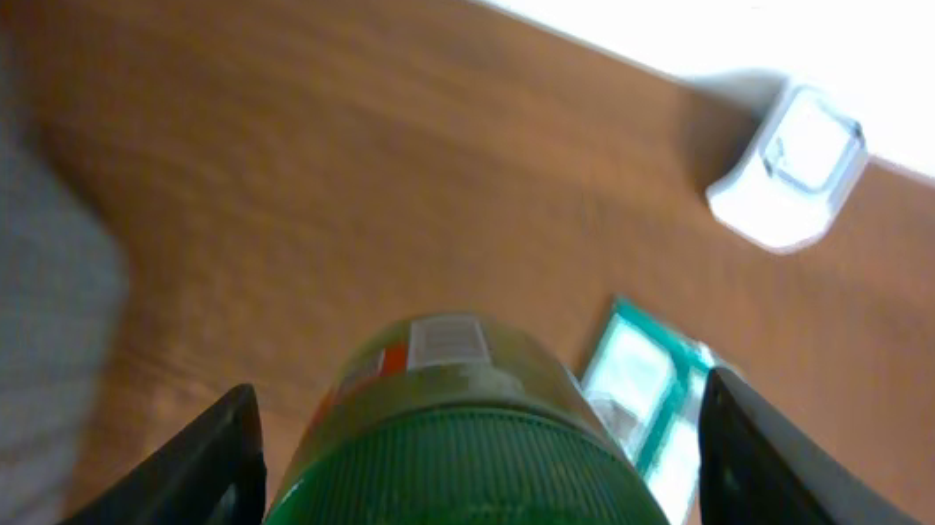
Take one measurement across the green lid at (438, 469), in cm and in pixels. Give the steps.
True size: about 4.1 cm
Edge pixels: (310, 469), (633, 469)
Apparent size = 633 - 310 = 323 px
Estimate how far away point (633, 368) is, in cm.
49.2
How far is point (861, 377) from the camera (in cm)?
55.6
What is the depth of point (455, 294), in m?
0.495
